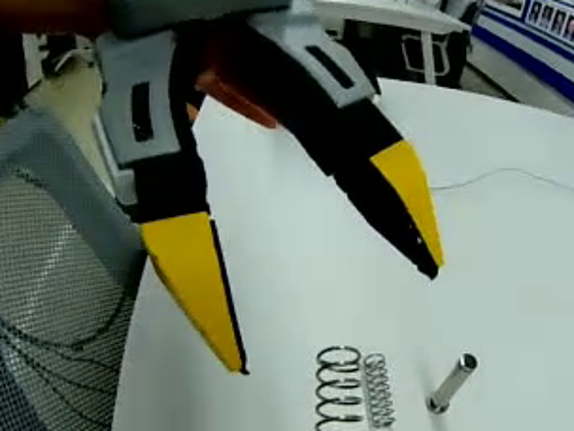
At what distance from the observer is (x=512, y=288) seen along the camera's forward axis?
33.4 centimetres

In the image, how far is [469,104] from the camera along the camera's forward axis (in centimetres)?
74.0

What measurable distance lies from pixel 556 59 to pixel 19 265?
3600mm

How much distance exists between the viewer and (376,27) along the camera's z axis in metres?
2.340

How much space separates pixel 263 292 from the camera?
0.319m

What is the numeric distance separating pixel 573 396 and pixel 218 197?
1.280 feet

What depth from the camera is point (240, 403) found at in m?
0.240

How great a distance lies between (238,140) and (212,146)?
0.037 metres

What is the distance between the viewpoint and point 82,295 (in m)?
0.292

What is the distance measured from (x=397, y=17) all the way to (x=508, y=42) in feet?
7.079

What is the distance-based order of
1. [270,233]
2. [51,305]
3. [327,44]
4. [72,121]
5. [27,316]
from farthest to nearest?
[72,121], [270,233], [51,305], [27,316], [327,44]

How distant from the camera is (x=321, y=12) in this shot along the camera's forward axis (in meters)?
1.968

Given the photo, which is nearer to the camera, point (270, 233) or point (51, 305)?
point (51, 305)

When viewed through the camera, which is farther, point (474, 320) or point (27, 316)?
point (474, 320)

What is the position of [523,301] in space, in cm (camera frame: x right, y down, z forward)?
(22.2, 7.7, 32.1)

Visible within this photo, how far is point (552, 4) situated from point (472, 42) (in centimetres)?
154.7

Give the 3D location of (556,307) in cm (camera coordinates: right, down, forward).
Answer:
(26.1, 8.3, 31.6)

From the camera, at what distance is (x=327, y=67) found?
15.0 cm

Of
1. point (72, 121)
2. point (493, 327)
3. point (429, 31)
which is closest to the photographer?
point (493, 327)

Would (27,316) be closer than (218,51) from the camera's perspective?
No

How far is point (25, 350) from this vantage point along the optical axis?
22.9cm

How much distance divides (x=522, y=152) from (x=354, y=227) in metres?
0.401

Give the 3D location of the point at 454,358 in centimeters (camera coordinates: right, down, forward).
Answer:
(12.7, 10.8, 27.2)
